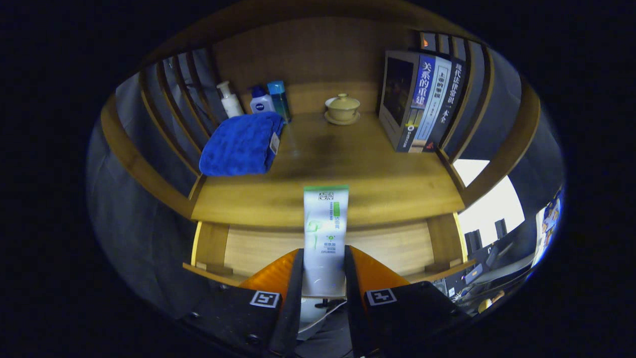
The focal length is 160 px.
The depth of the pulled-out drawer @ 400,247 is 30.6cm.
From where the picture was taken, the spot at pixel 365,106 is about 44.1cm away.
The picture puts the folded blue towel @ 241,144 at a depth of 32.1cm.
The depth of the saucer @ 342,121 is 39.6cm.
